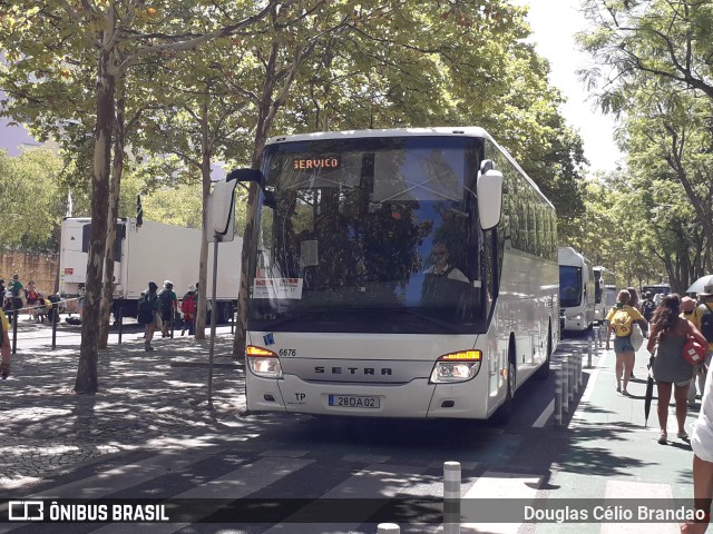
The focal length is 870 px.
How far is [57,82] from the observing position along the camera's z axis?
18359 mm

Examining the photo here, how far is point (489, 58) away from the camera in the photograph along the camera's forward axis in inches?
680

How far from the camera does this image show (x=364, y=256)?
30.5 ft

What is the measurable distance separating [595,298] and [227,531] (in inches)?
1655

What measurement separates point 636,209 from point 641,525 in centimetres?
3478

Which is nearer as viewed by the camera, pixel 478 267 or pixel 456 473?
pixel 456 473

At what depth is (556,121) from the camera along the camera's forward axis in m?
41.7

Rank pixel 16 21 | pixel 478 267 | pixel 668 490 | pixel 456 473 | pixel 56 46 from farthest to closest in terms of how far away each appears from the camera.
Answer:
pixel 56 46 → pixel 16 21 → pixel 478 267 → pixel 668 490 → pixel 456 473

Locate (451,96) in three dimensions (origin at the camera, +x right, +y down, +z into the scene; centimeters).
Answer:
(227, -408, 2081)

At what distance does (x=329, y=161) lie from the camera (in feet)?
31.6

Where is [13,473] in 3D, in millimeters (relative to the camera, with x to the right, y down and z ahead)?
(-3051, 1841, 7770)

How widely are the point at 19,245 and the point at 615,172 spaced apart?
37.0 metres

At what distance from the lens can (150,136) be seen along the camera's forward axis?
2330 cm

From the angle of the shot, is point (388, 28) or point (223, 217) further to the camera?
point (388, 28)

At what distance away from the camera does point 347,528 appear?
238 inches

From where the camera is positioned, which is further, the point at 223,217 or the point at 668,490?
the point at 223,217

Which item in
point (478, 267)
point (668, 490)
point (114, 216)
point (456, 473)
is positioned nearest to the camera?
point (456, 473)

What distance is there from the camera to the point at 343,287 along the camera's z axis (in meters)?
9.30

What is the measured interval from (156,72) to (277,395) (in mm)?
11586

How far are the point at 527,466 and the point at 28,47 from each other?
10.6 m

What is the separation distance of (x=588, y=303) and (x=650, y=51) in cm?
1768

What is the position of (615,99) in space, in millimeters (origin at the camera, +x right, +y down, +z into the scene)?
(6792, -4396, 22875)

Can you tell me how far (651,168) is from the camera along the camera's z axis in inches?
1364
